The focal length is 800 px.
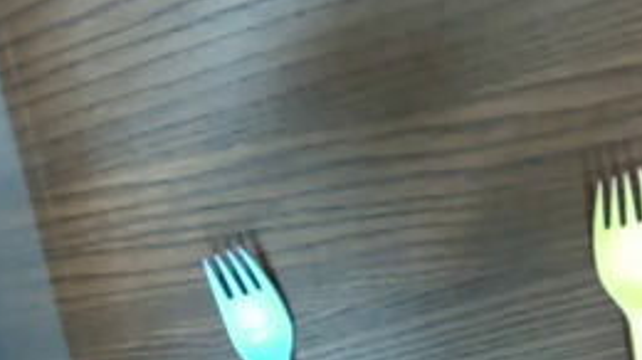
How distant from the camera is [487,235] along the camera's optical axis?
0.32 metres

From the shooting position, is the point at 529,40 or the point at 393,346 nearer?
the point at 529,40

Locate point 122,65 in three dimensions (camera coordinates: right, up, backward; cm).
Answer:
(-7.7, 4.4, -30.4)

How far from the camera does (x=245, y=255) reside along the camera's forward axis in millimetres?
320

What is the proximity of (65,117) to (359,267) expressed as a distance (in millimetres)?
130

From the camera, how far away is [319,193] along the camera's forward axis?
31.5 centimetres

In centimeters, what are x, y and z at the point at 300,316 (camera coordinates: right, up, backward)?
(-0.9, -5.4, -33.0)

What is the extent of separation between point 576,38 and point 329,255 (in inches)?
4.93

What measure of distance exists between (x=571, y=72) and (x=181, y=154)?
0.15 meters

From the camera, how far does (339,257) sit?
32.2 cm

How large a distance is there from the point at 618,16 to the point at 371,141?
0.10 meters

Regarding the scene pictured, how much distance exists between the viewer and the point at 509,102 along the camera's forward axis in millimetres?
302

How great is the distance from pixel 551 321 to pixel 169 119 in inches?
6.67

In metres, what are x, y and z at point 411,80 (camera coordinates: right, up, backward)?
(0.034, 0.038, -0.301)

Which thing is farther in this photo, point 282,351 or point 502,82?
point 282,351

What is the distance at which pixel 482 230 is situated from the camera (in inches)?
12.45

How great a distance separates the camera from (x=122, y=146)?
1.028 feet

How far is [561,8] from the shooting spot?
0.29 m

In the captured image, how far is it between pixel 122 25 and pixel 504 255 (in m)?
0.17

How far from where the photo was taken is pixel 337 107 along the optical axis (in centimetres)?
30.5

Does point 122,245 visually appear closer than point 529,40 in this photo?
No
